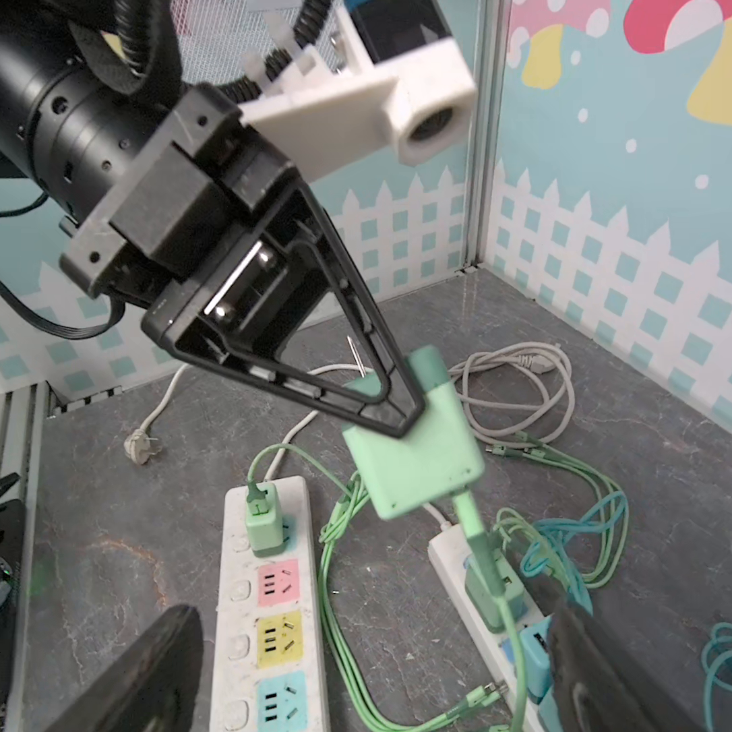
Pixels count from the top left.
**Question:** Operator question: is the green plug at (263, 521) on the right of the gripper? Write 1 for yes and 0 for no.
**Answer:** 0

**Question:** Do you know how far the fingertips are from the white power strip at (448, 546) in cm? Reply in plain English.
**Answer:** The white power strip at (448, 546) lies roughly 31.7 centimetres from the fingertips.

**Question:** After going 11 centimetres forward, am I still short of the green plug at (263, 521)? Write 1 for yes and 0 for no.
**Answer:** 1

